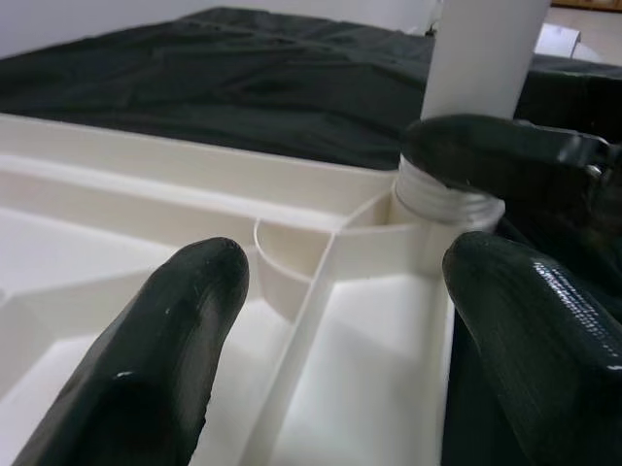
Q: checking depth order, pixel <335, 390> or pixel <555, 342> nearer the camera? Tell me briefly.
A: Pixel <555, 342>, by the look of it.
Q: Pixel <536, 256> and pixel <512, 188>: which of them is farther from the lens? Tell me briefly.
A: Looks like pixel <512, 188>.
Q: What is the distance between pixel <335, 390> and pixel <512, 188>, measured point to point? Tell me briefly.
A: ~9.3 centimeters
